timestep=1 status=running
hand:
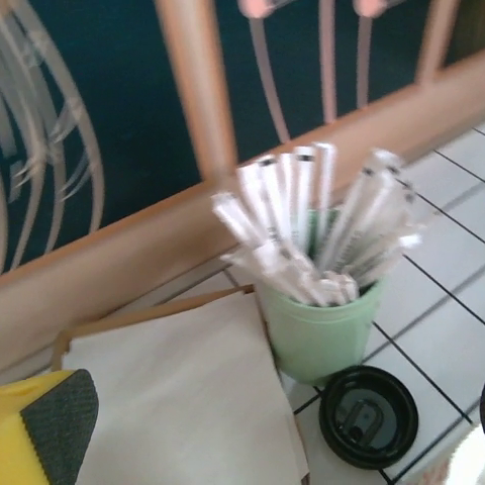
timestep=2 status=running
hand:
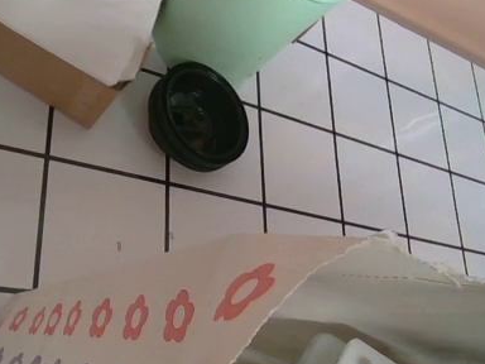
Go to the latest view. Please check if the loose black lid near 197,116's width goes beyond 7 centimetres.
yep
